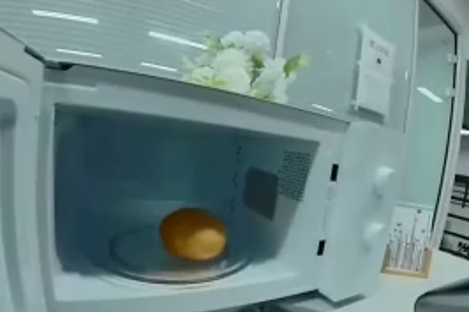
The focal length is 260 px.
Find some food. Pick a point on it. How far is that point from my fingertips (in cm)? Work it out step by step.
Where the fingertips would meet: pixel (275, 300), depth ≈ 11.0 cm
Food: pixel (194, 237), depth ≈ 30.5 cm
Ahead = object depth - fingertip depth = 30.5 - 11.0 = 19.5 cm
Right of the fingertips ≈ -8.2 cm
Down from the fingertips ≈ 1.6 cm
Distance = √(ahead² + right² + down²) = √(19.5² + (-8.2)² + 1.6²) = 21.2 cm
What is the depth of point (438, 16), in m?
1.806
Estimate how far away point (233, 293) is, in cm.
29.1
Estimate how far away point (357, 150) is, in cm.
32.4
